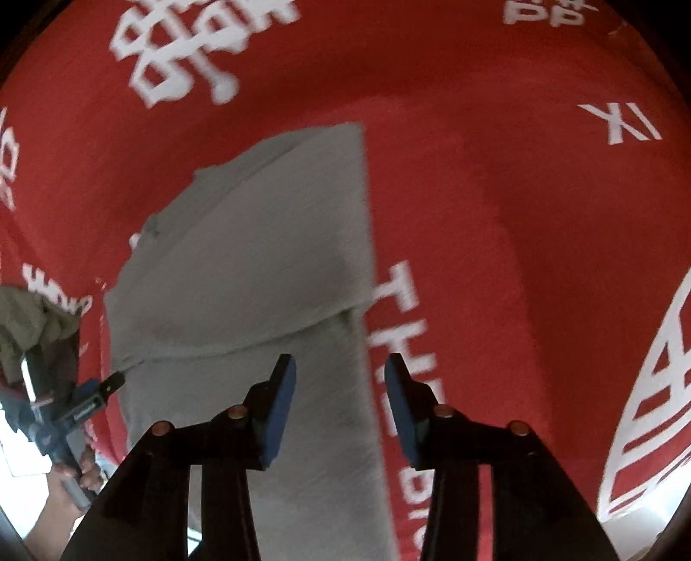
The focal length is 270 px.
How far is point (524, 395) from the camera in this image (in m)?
0.121

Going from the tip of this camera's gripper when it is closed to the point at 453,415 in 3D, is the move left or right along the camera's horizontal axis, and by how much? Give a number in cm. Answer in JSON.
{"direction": "right", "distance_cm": 3.6}

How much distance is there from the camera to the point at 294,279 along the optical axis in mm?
180

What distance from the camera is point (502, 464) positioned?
54 mm

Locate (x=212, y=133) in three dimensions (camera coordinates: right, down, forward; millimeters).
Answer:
(-131, -162, 214)

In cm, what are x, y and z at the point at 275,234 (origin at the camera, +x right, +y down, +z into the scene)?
(-4.9, -4.3, 19.3)

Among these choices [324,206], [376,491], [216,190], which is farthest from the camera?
[216,190]

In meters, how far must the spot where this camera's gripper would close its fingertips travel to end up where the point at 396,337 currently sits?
0.040

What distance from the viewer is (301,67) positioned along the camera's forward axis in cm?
16.6

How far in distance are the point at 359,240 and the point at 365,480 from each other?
15.4cm

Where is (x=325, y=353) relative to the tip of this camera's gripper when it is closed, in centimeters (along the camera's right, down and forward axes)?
(-1.0, 0.2, 3.3)

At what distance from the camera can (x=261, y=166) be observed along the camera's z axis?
21.5 centimetres

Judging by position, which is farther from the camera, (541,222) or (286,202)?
(286,202)

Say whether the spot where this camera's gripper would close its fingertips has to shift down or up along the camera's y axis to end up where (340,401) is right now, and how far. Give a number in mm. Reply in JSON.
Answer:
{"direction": "down", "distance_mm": 29}

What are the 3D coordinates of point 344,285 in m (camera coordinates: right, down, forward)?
(0.003, -0.004, 0.167)

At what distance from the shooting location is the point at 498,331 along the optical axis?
0.437ft

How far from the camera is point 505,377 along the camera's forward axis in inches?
4.98

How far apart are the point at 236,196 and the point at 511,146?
238mm

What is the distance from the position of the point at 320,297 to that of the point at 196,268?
0.139m

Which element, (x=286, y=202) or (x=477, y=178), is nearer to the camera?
(x=477, y=178)

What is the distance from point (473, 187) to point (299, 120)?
17.1cm

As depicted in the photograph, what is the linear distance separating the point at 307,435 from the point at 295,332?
0.069 meters

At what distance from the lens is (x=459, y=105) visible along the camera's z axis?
170 millimetres

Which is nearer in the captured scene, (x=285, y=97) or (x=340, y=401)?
(x=340, y=401)

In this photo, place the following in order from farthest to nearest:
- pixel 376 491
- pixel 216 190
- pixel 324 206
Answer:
1. pixel 216 190
2. pixel 324 206
3. pixel 376 491

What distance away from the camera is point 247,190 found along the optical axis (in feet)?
0.706

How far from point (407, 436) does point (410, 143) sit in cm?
19.2
